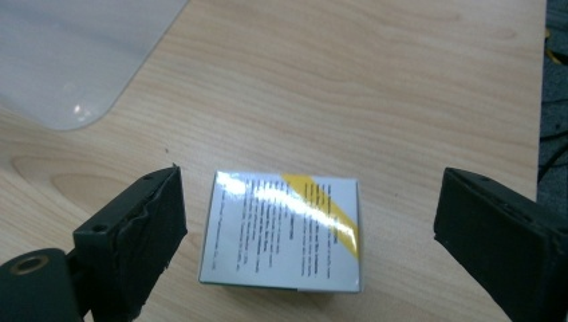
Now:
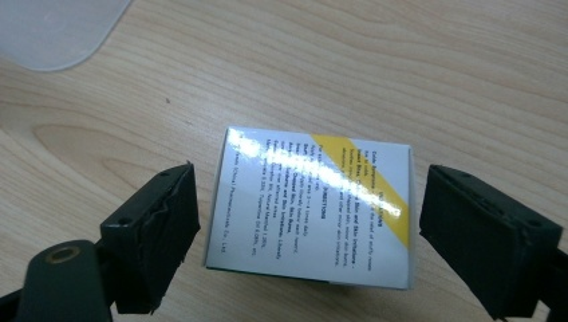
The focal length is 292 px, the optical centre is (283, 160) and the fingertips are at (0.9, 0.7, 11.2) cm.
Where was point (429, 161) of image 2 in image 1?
[386, 192]
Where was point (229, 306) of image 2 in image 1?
out of view
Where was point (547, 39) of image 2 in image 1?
[473, 90]
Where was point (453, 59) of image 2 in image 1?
[400, 108]
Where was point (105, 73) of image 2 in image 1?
[114, 129]
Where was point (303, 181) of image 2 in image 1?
[275, 211]
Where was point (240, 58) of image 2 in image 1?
[227, 113]
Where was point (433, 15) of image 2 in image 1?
[382, 74]
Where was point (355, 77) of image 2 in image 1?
[322, 125]
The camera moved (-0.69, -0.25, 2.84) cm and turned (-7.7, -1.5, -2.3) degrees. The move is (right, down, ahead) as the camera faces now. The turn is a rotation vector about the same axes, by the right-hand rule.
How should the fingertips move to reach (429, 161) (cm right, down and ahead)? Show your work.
In image 1: (386, 192)
Lens distortion: small
Without the rotation = (386, 192) rotated by (7.7, 1.5, 2.3) degrees = (393, 157)
Disparity in x = 393 - 429 = -36 px
Pixels from centre = 393 - 283 = 110 px
Depth = (focal length · move right - pixels from centre · move ahead) / disparity = (292 · (-0.69) - 110 · 2.84) / (-36) = (-201.48 - 312.4) / (-36) = -513.88 / (-36) = 14.3 cm
Right of the camera = (x - centre x) · depth / focal length = (429 - 283) · 14.3 / 292 = 7.2 cm
Down from the camera = (y - centre y) · depth / focal length = (161 - 160) · 14.3 / 292 = 0.0 cm
Offset = (right, down, depth) - fingertips = (7.2, 0.0, 14.3) - (0.9, 0.7, 11.2) = (6.3, -0.7, 3.1) cm
Would closing now pinch that exact spot? no
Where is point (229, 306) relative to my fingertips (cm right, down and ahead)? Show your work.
In image 1: out of view, so can't triangulate
Estimated depth ≈ 12.3 cm
Right of the camera = (x - centre x) · depth / focal length = (229 - 283) · 12.3 / 292 = -2.3 cm
Down from the camera = (y - centre y) · depth / focal length = (306 - 160) · 12.3 / 292 = 6.2 cm
Offset = (right, down, depth) - fingertips = (-2.3, 6.2, 12.3) - (0.9, 0.7, 11.2) = (-3.2, 5.5, 1.1) cm
Would closing now pinch that exact spot? no
